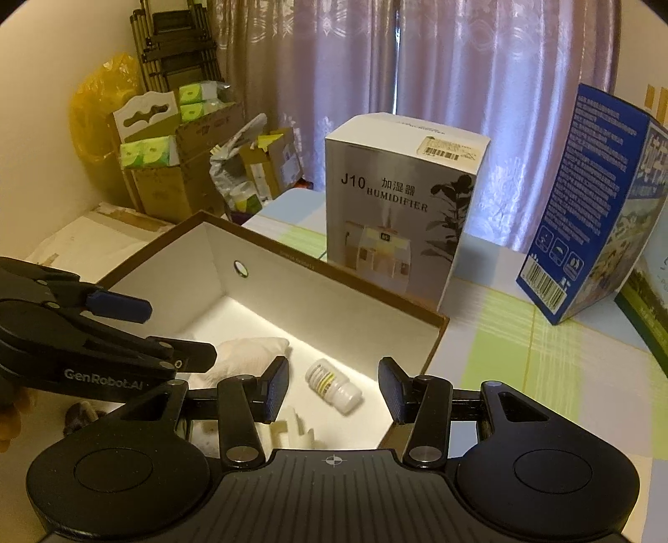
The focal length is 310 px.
(1) How far does the spot at [207, 326] lie from the point of view of this shot? Answer in a sentence.
Solution: From the viewpoint of this photo, the spot at [207, 326] is 32.1 centimeters away.
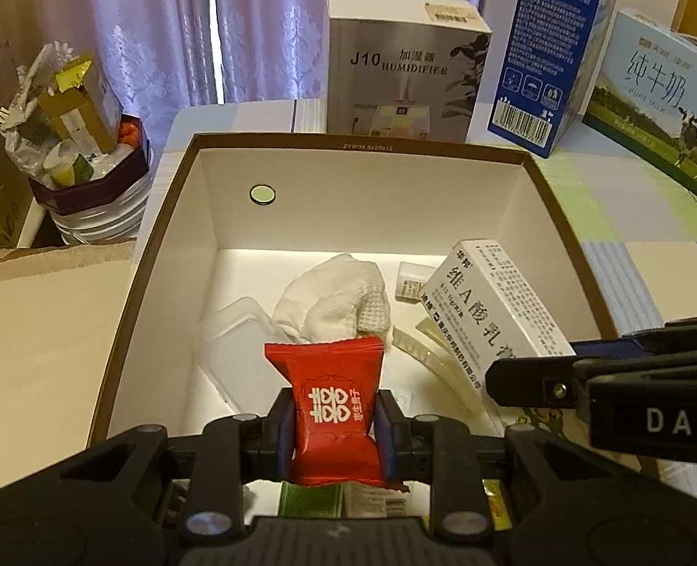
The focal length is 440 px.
(2) How far does the spot at [232, 527] lie from the point of view of this shot? Answer in a sentence.
Solution: From the viewpoint of this photo, the spot at [232, 527] is 5.8 centimeters away.
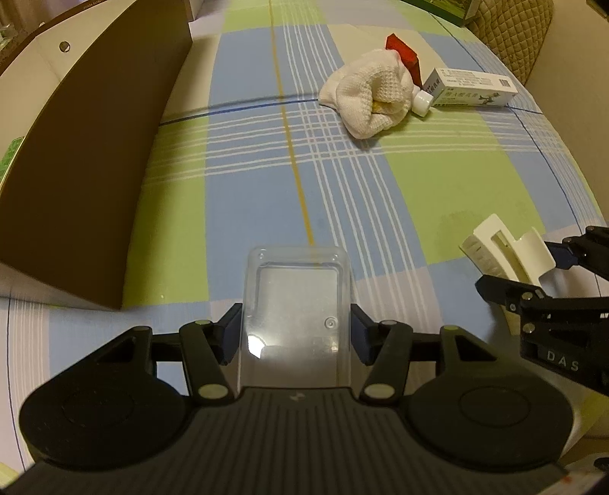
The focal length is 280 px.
(3) How far does the spot at [370, 128] lie from the point of view of this shot? Answer in a sentence.
Solution: From the viewpoint of this photo, the spot at [370, 128] is 19.7 centimeters away.
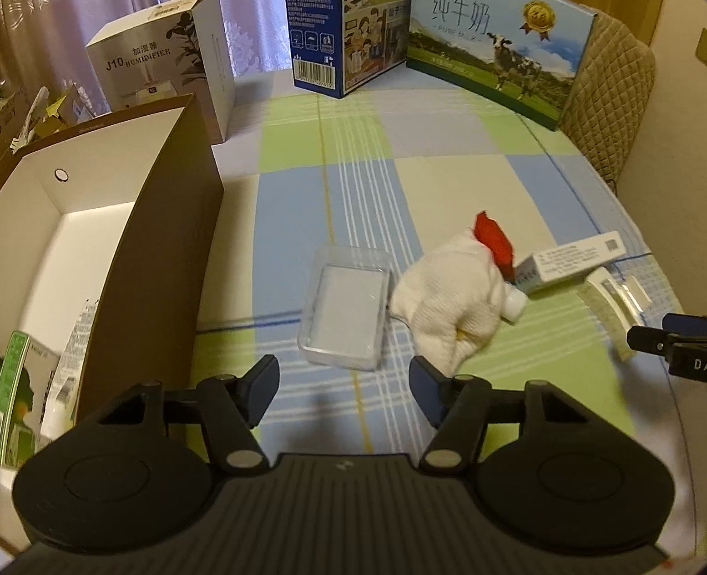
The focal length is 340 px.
(4) How far does the spot at [572, 46] lie from the point of view of this shot? Answer in a sentence.
Solution: From the viewpoint of this photo, the spot at [572, 46] is 28.2 centimeters away.
